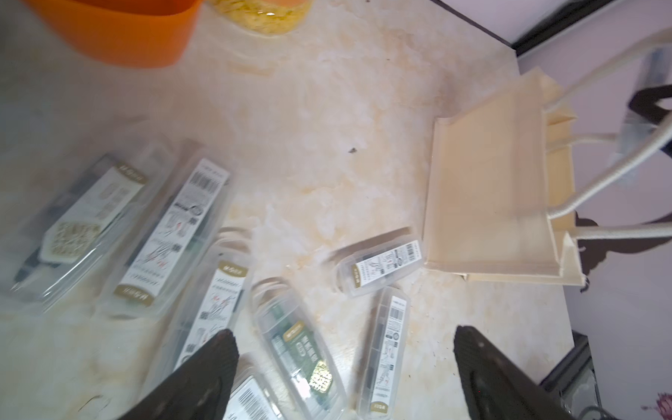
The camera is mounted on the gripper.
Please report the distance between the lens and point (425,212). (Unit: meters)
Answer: 0.374 meters
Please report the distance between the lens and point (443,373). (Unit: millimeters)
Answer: 352 millimeters
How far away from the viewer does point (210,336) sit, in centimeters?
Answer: 20.1 centimeters
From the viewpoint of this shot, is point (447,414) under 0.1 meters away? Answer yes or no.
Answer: no
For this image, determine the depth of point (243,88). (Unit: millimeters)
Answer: 258 millimeters
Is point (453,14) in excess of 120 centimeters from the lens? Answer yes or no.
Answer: no
